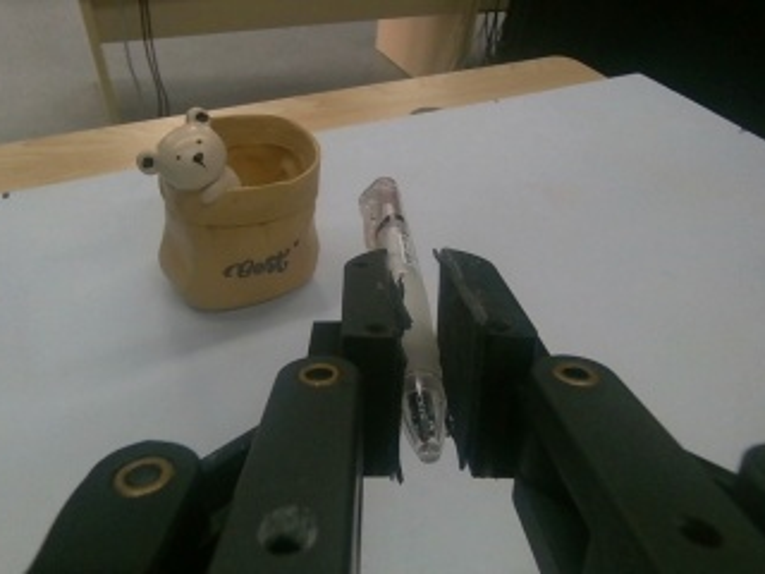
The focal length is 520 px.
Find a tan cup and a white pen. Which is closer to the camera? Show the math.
Tan cup: pixel (240, 245), depth ~ 24.3 cm
White pen: pixel (429, 431), depth ~ 8.9 cm
Comparison: 8.9 < 24.3
Closer: white pen
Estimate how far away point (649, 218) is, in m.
0.37
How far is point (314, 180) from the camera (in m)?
0.25
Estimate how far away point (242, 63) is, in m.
1.96
